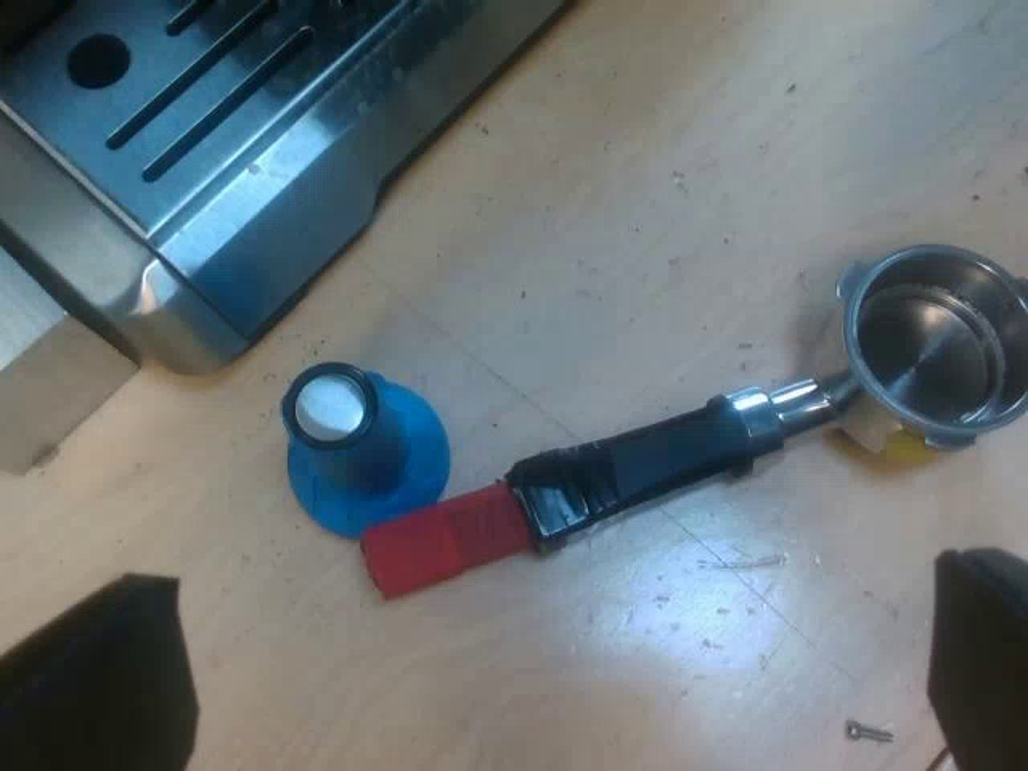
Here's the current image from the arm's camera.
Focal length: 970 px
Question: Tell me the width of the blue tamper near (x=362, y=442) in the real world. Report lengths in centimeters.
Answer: 4.8 cm.

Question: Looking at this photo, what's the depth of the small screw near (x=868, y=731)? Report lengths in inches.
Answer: 11.4 in.

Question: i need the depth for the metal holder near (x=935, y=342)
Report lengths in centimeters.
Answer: 30.0 cm.

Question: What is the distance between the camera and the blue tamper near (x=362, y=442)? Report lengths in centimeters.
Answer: 24.8 cm.

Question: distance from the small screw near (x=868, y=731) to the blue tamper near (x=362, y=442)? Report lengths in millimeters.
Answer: 172 mm.

